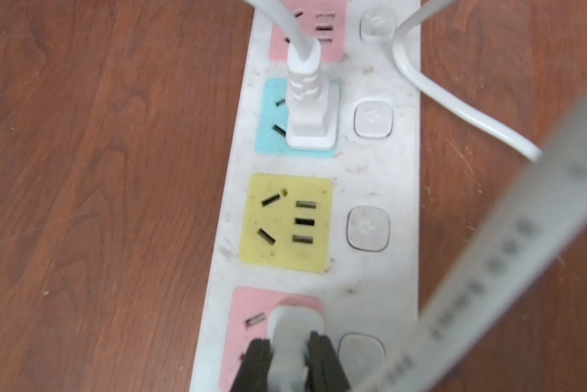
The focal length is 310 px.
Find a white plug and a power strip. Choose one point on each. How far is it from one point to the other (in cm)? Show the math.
White plug: at (311, 91), depth ≈ 11.4 cm
Power strip: at (317, 227), depth ≈ 12.3 cm
Offset in the image plane ≈ 4.7 cm
Depth offset = 12.3 − 11.4 = 0.9 cm
Straight-line distance = √(offset in the image plane² + depth offset²) = √(4.7² + 0.9²) = 4.8 cm
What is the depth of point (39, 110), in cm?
19.3
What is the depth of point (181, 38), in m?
0.191
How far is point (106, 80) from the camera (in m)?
0.192
